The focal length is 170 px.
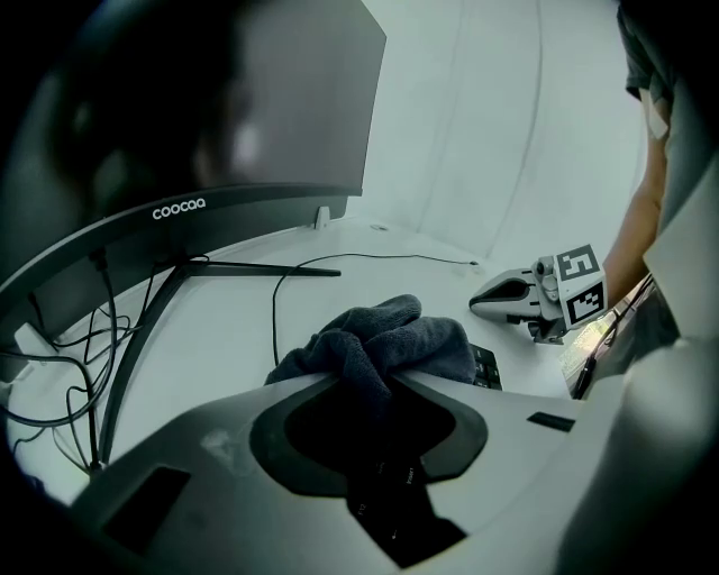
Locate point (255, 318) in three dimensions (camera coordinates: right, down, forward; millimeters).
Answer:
(-110, 32, 159)

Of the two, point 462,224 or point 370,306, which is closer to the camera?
point 370,306

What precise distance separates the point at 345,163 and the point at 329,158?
4.6 cm

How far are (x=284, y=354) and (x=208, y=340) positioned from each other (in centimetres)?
7.6

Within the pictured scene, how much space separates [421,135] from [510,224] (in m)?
0.452

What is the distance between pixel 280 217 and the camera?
315 millimetres

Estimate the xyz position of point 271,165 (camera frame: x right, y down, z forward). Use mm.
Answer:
(-94, -128, 143)

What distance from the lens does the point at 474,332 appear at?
206 mm

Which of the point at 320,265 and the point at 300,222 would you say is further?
the point at 300,222

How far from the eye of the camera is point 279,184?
0.163 meters

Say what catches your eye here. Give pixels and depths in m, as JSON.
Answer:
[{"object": "dark grey plush terry cloth", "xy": [387, 336], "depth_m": 0.107}]

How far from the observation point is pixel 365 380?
0.095 m

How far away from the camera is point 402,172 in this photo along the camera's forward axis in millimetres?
563

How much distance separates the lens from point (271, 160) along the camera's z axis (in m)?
0.140

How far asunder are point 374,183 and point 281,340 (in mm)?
682

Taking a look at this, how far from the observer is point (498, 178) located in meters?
0.430

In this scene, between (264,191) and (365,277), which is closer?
(264,191)

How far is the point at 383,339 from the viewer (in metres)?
0.105
